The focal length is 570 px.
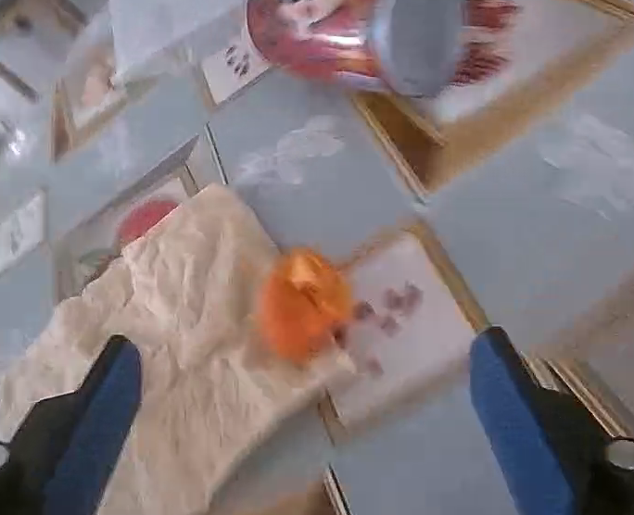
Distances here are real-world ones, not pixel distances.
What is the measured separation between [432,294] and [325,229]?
0.06 m

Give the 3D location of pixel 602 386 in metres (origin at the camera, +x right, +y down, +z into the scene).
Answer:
(0.085, 0.040, 0.153)

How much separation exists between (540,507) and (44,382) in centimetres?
27.3

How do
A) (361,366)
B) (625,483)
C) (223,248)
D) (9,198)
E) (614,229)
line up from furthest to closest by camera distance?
(9,198) > (223,248) > (361,366) > (614,229) > (625,483)

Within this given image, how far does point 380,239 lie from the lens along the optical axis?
22.2cm

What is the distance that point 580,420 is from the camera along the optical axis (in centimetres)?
8.5

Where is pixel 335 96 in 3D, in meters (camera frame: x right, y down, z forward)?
(0.009, -0.079, 0.275)

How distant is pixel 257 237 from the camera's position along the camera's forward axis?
254mm

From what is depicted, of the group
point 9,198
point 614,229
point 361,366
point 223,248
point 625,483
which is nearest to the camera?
point 625,483

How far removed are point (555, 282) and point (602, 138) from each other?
0.06m

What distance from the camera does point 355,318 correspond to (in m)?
0.21

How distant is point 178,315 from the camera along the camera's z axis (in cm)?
25.0

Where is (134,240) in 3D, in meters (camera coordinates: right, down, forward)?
(-0.099, -0.008, 0.300)

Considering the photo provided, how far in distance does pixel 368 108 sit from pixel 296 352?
12.2cm

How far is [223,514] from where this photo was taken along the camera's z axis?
19.8 cm

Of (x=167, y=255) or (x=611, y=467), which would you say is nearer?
(x=611, y=467)

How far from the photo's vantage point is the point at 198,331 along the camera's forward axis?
0.789 feet

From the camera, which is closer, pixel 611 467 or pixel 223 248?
pixel 611 467

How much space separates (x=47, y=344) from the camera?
0.962 feet

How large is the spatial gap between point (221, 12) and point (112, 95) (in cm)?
19.2

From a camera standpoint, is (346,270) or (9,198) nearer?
(346,270)

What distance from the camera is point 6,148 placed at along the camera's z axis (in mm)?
454

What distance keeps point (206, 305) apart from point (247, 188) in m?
0.06
